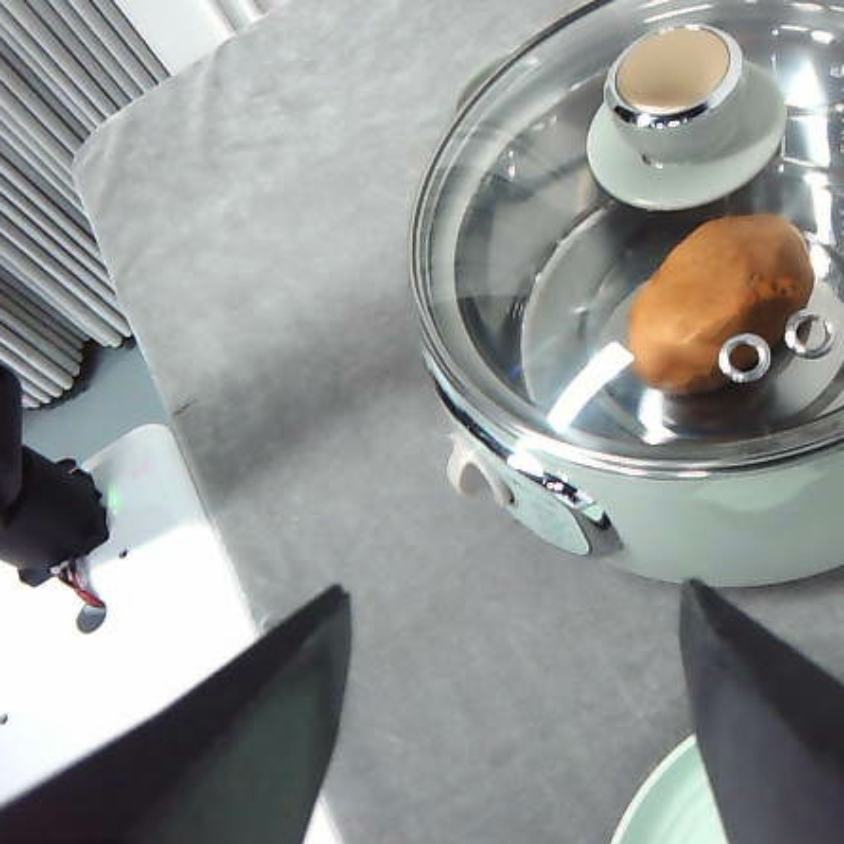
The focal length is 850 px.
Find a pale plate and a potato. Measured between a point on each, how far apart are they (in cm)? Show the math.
Pale plate: at (670, 824), depth ≈ 34.7 cm
Potato: at (737, 277), depth ≈ 34.9 cm
Difference in the image plane ≈ 22.3 cm
Depth difference = 34.9 - 34.7 = 0.2 cm
Straight-line distance = √(difference in the image plane² + depth difference²) = √(22.3² + 0.2²) = 22.3 cm
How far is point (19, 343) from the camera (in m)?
1.507
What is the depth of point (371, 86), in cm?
64.5
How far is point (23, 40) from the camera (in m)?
1.256
